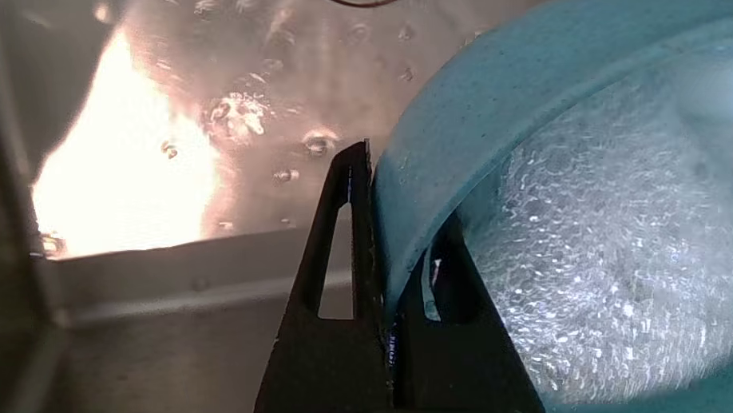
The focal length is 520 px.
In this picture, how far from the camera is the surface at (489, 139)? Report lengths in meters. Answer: Looks like 0.081 m.
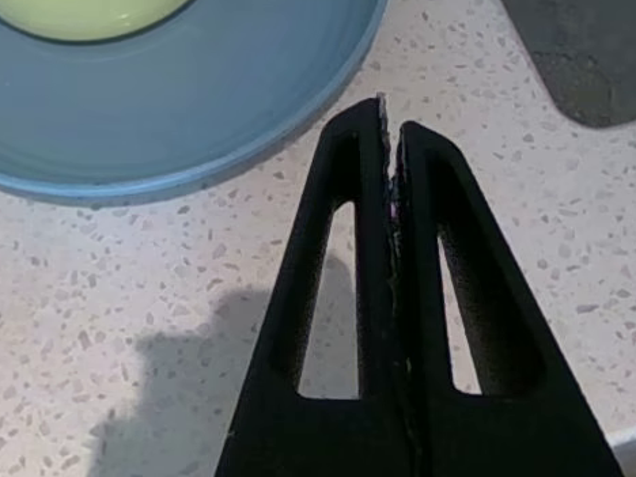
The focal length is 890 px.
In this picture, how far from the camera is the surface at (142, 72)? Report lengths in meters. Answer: Looks like 0.309 m.
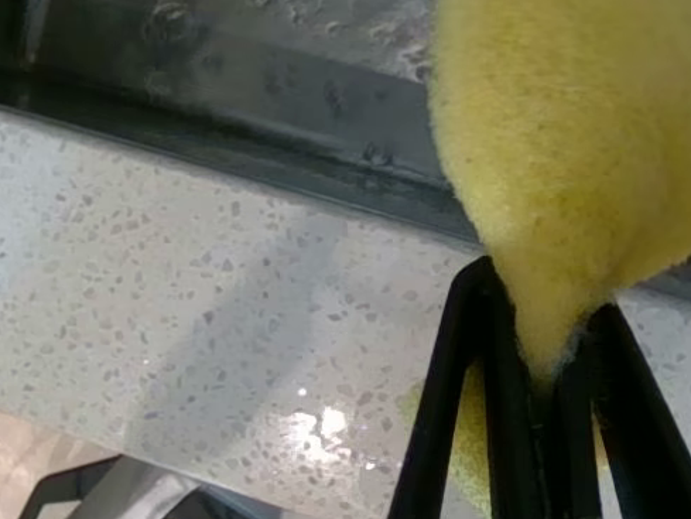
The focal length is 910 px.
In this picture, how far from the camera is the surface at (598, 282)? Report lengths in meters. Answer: Looks like 0.102 m.
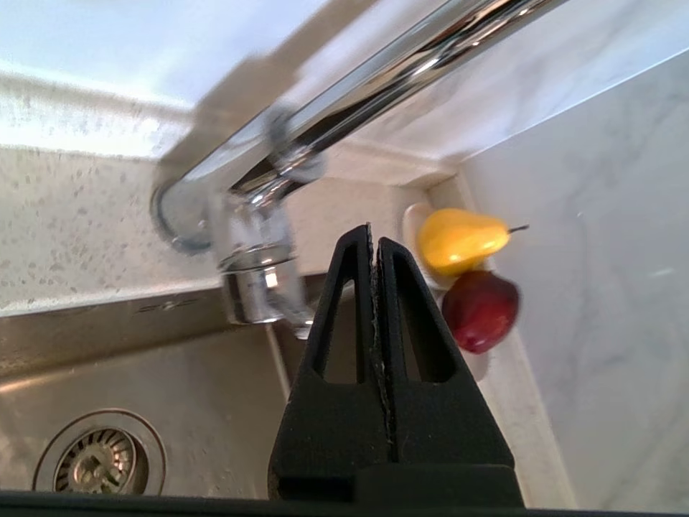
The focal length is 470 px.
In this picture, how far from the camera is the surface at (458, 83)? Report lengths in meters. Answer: Looks like 0.396 m.
